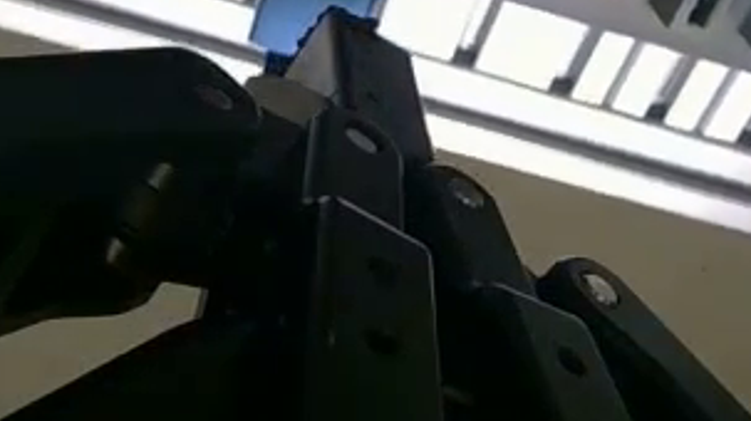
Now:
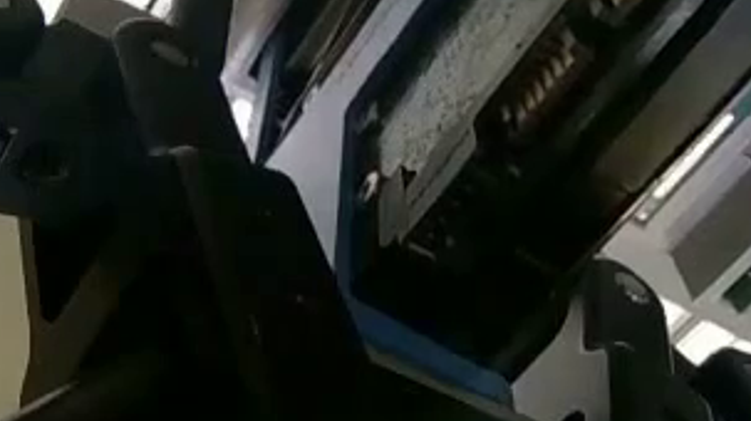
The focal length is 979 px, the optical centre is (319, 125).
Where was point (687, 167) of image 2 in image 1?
out of view
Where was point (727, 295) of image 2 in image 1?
[692, 18]
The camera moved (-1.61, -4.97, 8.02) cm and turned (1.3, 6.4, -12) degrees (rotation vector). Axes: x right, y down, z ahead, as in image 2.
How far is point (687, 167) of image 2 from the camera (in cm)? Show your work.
Same point in image 1: out of view, so can't triangulate
Depth by eye: about 25.6 cm
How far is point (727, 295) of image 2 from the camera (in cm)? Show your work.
Same point in image 1: (692, 18)
Lens distortion: small
With the camera's turn undone = (692, 18) rotated by (-1.3, -6.4, 12) degrees = (583, 109)
Parallax in y = 109 - 295 = -186 px
Pixels from centre = 109 - 125 = -16 px
Depth = (focal length * move down - pixels from centre * move ahead) / parallax = (979 * (-4.97) - (-16) * 8.02) / (-186) = (-4865.63 - (-128.32)) / (-186) = -4737.31 / (-186) = 25.5 cm
